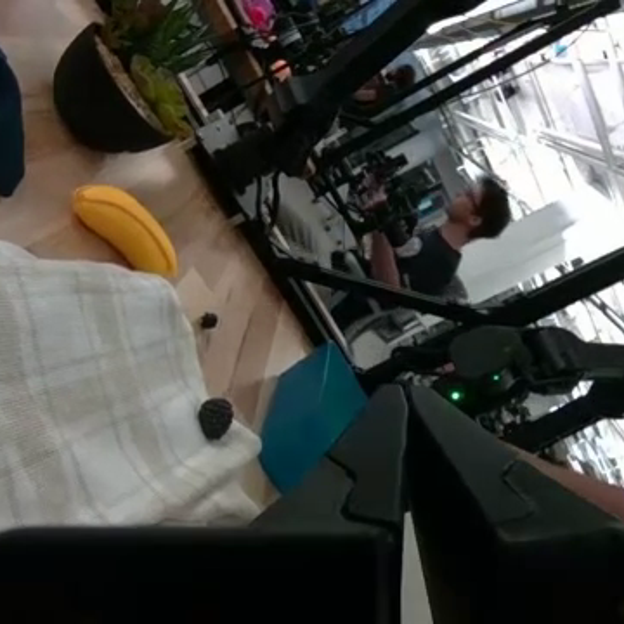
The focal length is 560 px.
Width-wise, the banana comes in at 3.5 cm.
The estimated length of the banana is 8.7 cm.
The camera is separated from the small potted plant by 43.3 cm.
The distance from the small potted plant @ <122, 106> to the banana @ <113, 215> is 9.7 cm.
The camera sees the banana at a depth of 40.0 cm.
